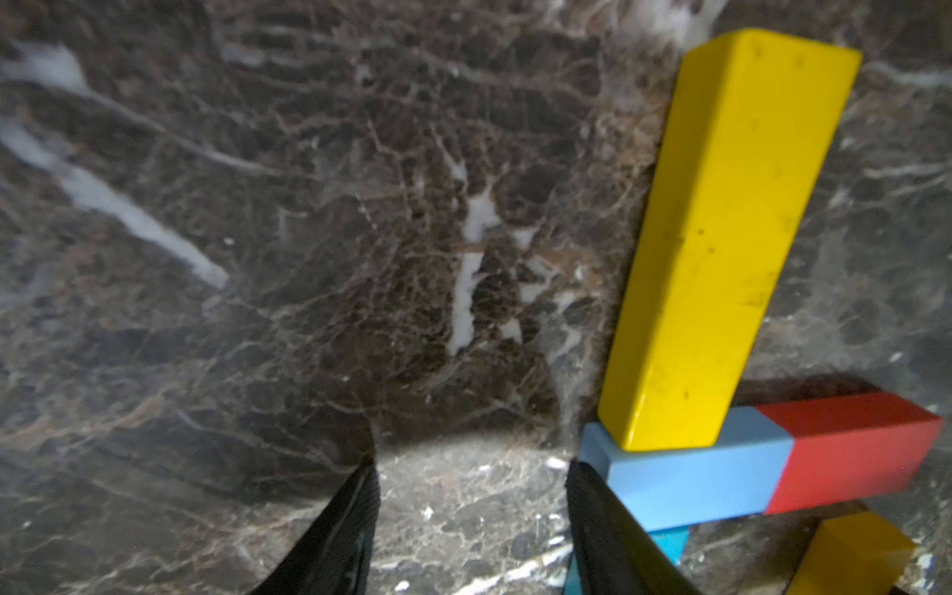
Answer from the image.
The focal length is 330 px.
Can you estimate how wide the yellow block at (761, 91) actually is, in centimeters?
~3.2 cm
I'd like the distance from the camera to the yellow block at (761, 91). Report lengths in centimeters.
~6.3 cm
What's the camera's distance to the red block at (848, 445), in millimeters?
~102 mm
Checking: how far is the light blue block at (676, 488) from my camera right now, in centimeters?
~9.4 cm
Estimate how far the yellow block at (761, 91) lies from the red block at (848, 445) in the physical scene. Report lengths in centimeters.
~10.7 cm
